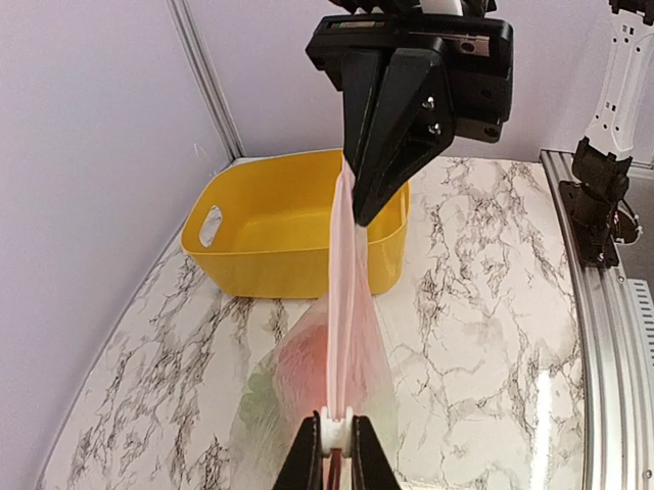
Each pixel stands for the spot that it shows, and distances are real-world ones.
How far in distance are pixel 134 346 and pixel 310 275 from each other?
1.065ft

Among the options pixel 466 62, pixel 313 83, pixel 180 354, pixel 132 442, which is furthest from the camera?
pixel 313 83

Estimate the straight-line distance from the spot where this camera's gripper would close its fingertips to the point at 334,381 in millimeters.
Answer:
16

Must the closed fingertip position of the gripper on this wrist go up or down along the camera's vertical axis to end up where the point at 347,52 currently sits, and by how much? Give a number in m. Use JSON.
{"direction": "up", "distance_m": 0.148}

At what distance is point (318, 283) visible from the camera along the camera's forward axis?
0.44 meters

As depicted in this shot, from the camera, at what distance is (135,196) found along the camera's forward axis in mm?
573

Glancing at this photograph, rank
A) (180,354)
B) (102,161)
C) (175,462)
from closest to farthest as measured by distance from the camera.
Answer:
(175,462) < (180,354) < (102,161)

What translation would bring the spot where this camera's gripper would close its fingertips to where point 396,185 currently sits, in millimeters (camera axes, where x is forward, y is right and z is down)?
(71, 30, -86)

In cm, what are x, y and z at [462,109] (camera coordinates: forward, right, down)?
(16.3, 6.8, -7.5)

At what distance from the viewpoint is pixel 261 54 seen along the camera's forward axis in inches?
25.44

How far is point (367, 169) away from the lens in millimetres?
142

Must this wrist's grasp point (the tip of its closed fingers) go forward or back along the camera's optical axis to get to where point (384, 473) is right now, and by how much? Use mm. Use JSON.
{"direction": "back", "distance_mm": 29}

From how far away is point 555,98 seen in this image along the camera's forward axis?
53.4cm

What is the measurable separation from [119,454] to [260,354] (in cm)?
25.9

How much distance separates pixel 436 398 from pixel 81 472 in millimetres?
508

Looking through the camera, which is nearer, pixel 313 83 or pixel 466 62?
pixel 466 62

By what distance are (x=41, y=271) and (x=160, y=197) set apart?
0.29 m

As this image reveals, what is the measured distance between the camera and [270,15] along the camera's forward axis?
575 millimetres

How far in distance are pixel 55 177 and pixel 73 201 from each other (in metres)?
0.05

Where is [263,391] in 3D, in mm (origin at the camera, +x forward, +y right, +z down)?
(390, -85, 169)

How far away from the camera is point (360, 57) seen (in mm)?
140

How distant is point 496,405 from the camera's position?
329 millimetres

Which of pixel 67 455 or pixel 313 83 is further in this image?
pixel 313 83

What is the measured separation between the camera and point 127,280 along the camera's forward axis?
1.852 feet

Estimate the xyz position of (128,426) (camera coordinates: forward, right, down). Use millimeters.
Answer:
(386, -290, 247)

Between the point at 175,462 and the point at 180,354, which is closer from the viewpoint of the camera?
the point at 175,462

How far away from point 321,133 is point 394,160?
63.6cm
